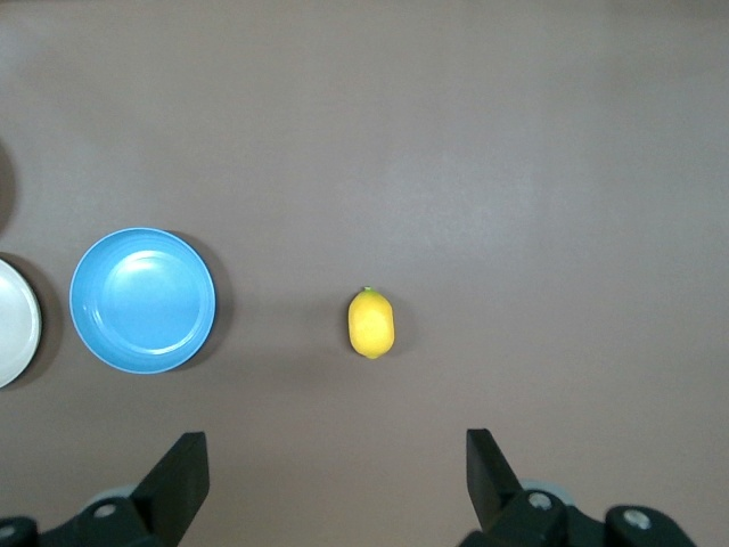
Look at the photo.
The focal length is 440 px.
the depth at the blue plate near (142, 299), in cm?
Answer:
60.5 centimetres
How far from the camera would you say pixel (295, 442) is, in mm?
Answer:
621 millimetres
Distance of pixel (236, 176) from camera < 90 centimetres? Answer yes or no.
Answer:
Yes
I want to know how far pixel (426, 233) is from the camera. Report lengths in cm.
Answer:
59.9 centimetres
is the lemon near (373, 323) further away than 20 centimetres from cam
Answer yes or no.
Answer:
Yes
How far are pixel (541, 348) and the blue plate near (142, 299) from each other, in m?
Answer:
0.553 metres
